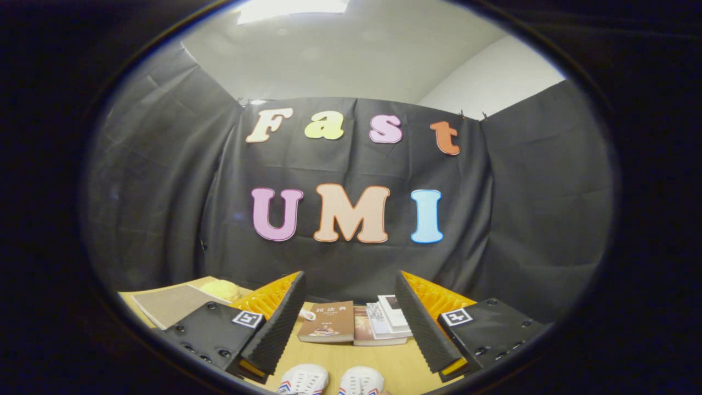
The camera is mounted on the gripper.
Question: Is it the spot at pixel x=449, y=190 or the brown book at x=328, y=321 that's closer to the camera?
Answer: brown book at x=328, y=321

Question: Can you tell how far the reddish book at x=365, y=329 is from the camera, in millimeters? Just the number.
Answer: 454

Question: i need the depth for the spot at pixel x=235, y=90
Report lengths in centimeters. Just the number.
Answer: 105.8

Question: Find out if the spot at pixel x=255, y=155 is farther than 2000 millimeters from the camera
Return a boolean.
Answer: False

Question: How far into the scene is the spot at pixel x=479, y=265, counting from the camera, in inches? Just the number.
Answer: 30.5

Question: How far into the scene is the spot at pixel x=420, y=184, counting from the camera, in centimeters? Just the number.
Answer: 93.6

